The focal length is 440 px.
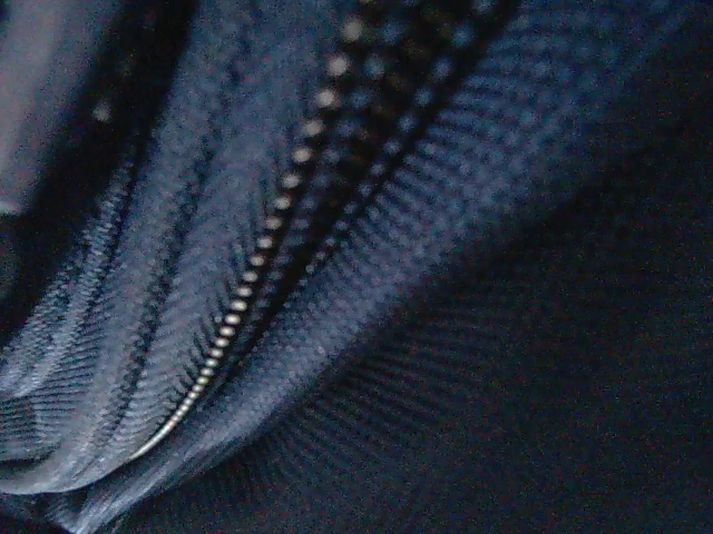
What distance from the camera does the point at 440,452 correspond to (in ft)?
0.23

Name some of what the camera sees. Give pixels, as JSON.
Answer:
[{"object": "zipper", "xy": [269, 268]}]

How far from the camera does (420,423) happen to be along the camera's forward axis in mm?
72

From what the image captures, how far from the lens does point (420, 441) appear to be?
0.07 meters
